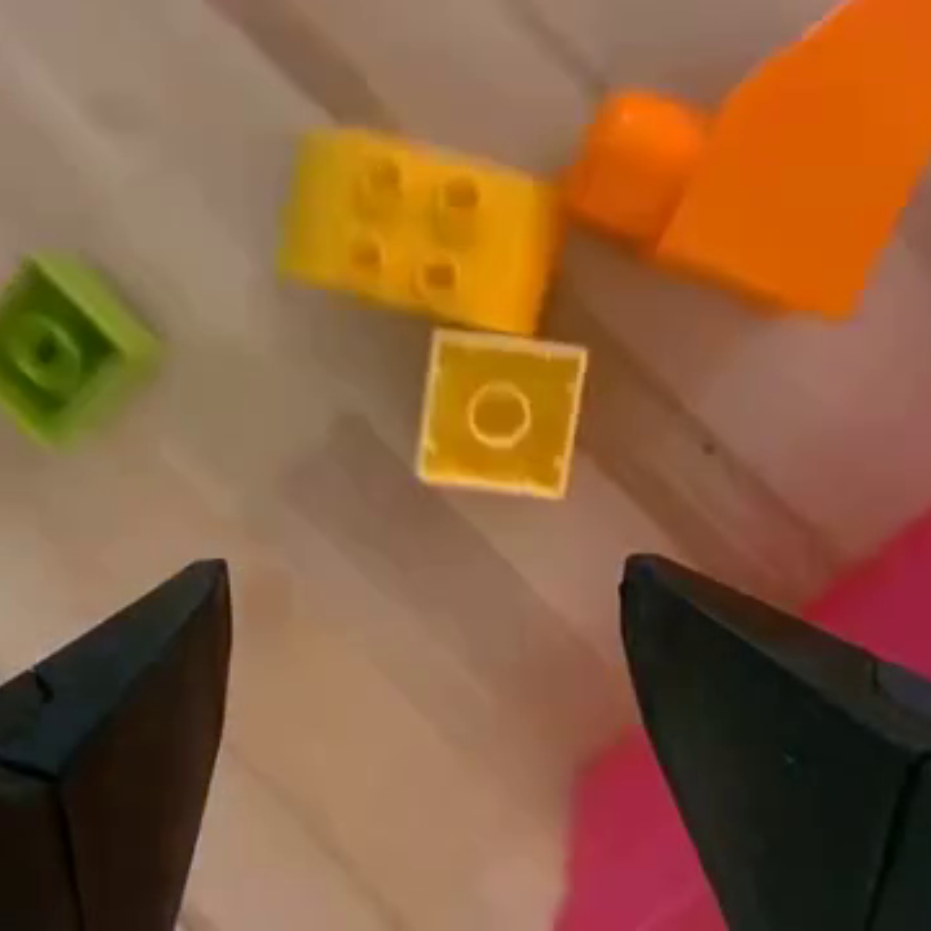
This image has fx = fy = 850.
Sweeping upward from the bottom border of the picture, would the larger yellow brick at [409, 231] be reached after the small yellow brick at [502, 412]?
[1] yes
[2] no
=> 1
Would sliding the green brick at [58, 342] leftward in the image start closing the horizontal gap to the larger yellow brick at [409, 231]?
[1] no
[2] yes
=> 1
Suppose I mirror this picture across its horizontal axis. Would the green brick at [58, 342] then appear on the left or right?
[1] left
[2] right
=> 1
